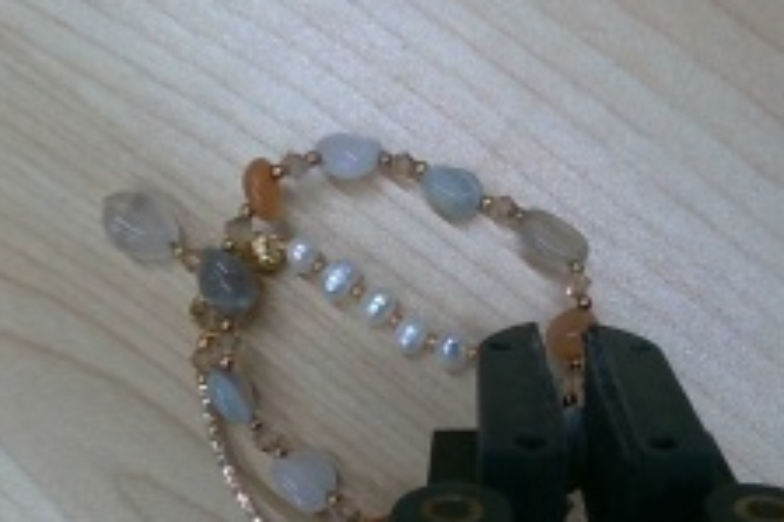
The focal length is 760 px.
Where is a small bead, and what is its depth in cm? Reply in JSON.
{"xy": [138, 222], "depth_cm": 12.2}
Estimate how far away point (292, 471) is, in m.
0.121
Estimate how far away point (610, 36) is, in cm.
12.1
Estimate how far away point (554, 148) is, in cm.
12.1
